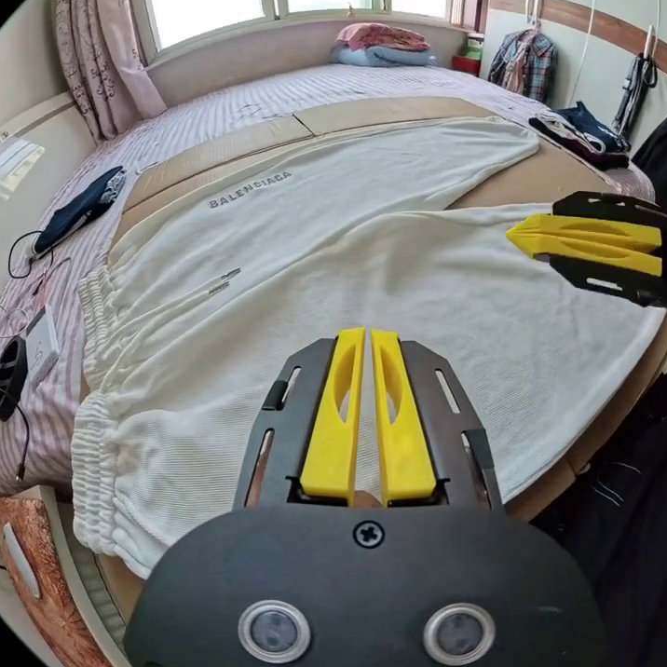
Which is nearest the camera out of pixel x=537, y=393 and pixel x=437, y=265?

pixel x=537, y=393

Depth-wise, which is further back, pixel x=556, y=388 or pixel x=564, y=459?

pixel x=556, y=388

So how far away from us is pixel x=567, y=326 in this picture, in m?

0.265 m

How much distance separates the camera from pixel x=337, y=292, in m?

0.333 m

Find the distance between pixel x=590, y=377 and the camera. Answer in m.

0.229 m

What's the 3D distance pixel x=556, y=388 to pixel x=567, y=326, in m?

0.099 m

